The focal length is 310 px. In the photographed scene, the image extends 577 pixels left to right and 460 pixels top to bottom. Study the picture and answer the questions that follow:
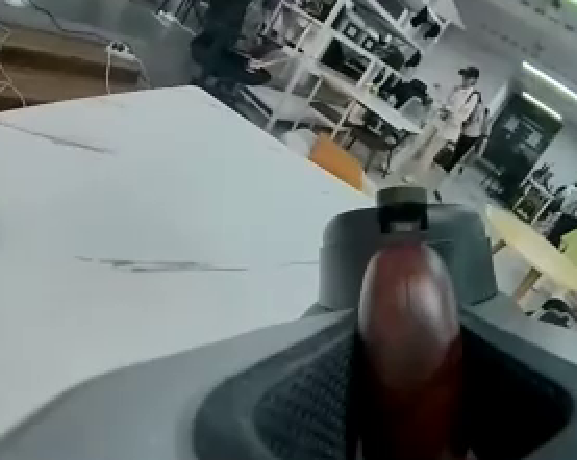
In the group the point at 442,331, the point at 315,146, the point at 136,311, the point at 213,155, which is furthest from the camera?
the point at 315,146

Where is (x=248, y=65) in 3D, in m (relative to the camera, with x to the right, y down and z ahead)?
(-0.361, -1.214, 2.256)

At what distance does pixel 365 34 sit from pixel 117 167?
3071 mm

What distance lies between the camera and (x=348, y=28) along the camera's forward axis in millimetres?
2517

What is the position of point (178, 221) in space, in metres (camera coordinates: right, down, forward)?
(-0.127, -0.007, 0.382)

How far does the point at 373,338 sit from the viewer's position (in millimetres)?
84

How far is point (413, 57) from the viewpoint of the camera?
318.5cm

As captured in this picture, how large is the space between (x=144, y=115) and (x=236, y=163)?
0.558 ft

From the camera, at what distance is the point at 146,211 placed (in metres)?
0.370

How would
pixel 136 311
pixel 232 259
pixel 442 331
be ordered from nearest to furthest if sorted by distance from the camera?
1. pixel 442 331
2. pixel 136 311
3. pixel 232 259

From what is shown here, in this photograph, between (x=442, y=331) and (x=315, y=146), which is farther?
(x=315, y=146)

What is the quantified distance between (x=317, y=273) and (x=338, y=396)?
1.082ft

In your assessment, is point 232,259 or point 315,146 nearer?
point 232,259

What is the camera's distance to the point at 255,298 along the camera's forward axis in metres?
0.348

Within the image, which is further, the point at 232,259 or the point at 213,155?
the point at 213,155

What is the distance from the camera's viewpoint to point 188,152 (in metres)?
0.495

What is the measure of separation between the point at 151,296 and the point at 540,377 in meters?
0.299

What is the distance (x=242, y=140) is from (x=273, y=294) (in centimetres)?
35.6

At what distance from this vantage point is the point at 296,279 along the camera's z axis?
1.298 feet

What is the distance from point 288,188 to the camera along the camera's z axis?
555 mm

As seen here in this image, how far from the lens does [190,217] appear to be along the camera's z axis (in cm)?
39.7

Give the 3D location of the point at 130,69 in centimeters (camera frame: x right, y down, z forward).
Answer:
(-108.4, -95.4, 191.0)

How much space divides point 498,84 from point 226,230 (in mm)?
4974
